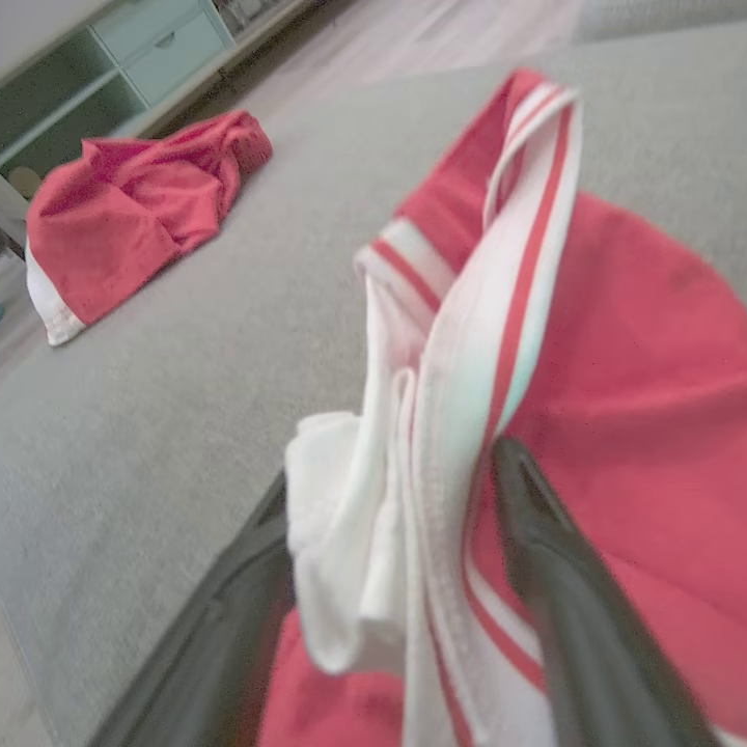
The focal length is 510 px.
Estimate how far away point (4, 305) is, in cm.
178.9
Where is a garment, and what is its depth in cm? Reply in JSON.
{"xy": [132, 205], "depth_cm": 34.3}
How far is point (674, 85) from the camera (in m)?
0.229
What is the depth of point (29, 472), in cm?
29.6
